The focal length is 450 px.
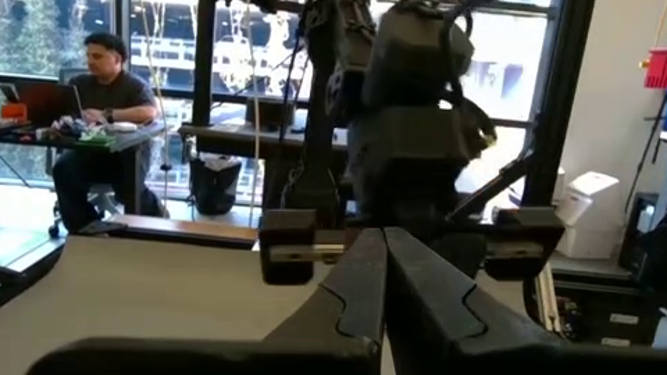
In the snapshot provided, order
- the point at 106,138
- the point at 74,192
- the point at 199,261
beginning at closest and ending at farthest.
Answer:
the point at 199,261, the point at 106,138, the point at 74,192

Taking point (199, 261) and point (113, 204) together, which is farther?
point (113, 204)

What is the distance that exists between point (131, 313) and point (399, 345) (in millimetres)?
573

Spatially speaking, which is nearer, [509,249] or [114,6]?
[509,249]

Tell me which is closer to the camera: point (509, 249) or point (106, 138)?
point (509, 249)

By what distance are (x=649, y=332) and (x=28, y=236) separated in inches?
116.85

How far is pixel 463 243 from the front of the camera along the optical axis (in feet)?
0.905

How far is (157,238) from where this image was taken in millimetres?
795

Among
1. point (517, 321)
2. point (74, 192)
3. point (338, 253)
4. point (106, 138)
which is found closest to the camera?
point (517, 321)

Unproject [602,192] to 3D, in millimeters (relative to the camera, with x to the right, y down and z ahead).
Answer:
(1856, 32, 3126)

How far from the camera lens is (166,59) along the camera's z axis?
3145 millimetres

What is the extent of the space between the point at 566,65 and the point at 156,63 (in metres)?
3.030

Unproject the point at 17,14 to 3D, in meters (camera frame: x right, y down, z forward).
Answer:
(-2.170, -1.186, 2.971)

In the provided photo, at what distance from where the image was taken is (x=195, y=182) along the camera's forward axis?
3.028 m

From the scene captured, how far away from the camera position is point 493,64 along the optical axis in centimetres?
330.8

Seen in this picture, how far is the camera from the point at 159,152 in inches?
103.98

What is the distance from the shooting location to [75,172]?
8.088 feet

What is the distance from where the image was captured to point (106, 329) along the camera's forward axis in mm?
533

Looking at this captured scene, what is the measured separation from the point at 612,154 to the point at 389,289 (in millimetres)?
3674

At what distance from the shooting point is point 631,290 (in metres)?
0.762

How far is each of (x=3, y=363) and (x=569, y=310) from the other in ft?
2.609

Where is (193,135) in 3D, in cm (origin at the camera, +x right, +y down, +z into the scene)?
(-35.4, -13.2, 112.8)

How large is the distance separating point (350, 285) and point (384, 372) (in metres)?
0.492
